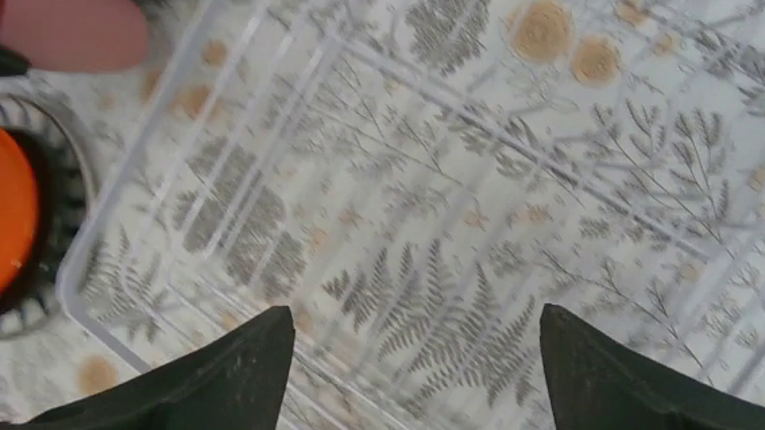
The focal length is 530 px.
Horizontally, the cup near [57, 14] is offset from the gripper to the left.
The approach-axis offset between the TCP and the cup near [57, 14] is 218 mm.
